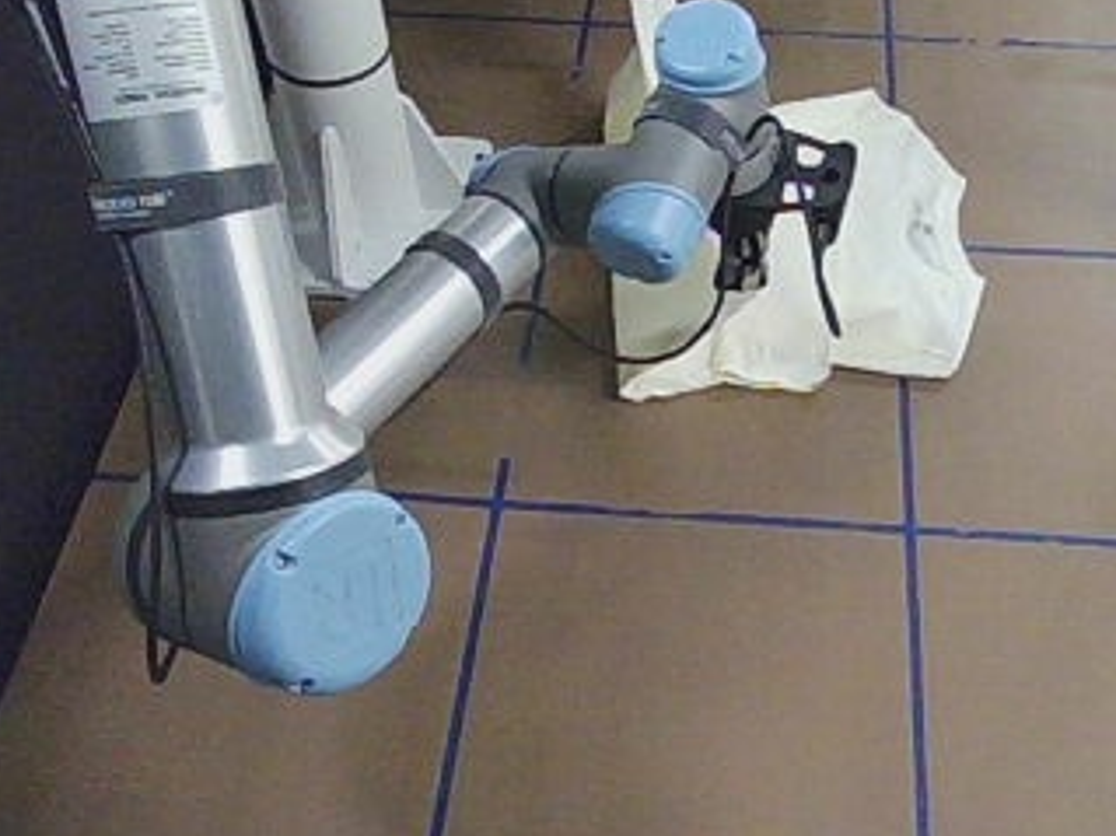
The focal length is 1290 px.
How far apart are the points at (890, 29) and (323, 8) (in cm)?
81.4
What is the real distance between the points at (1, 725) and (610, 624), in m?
0.532
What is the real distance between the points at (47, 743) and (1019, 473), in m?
0.924
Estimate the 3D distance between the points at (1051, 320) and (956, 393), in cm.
16.0
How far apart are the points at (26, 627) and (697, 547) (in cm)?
62.8
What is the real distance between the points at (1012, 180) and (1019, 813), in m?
0.807
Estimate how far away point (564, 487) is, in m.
1.261
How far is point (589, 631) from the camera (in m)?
1.165
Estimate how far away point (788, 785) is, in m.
1.085
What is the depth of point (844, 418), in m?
1.312
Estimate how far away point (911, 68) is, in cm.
165.0
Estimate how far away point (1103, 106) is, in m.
1.619
